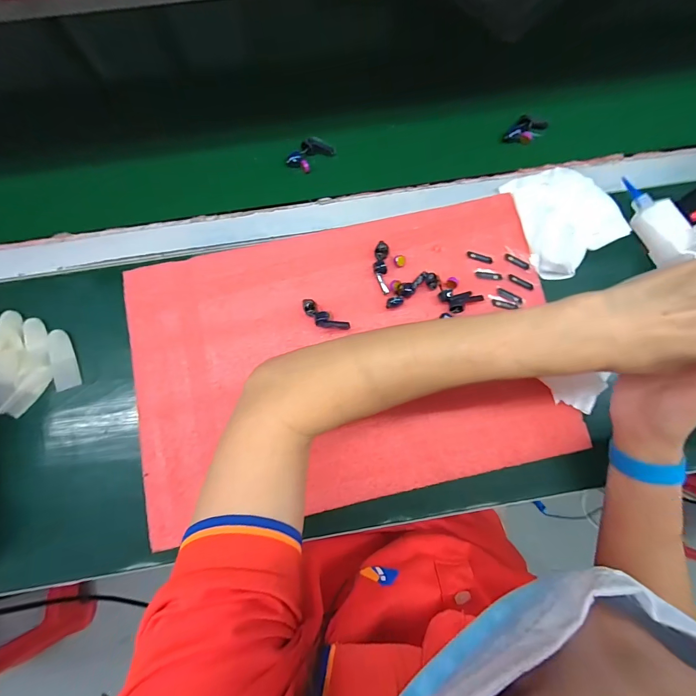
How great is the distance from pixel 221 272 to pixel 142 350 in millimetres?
109

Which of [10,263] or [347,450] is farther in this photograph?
[10,263]

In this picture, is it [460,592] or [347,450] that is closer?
[460,592]

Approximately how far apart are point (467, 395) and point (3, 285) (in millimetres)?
483

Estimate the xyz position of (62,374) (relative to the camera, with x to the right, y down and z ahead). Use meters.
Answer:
(-0.282, 0.026, 0.360)

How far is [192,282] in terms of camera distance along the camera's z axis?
0.365 metres

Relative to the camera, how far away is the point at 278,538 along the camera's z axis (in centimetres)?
19.2

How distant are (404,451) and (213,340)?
213 millimetres

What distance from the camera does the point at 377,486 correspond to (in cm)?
32.8

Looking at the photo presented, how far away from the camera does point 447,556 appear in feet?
0.982

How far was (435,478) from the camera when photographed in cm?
33.0

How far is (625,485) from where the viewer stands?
298 millimetres

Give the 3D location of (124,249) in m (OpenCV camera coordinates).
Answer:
(-0.237, -0.105, 0.385)

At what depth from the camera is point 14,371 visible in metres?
0.356

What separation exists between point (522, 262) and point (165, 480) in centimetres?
40.7

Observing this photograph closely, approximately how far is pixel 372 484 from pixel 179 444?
0.184 meters

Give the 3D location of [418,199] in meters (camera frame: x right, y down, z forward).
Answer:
(0.077, -0.160, 0.386)

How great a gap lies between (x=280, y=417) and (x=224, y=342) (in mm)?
161

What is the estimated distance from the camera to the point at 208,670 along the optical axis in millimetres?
151

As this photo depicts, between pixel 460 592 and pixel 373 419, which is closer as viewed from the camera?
pixel 460 592

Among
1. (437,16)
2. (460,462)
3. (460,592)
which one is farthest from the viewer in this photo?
(437,16)

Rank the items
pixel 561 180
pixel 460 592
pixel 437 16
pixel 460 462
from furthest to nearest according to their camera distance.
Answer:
1. pixel 437 16
2. pixel 561 180
3. pixel 460 462
4. pixel 460 592

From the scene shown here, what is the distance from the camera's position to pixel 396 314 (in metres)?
0.357
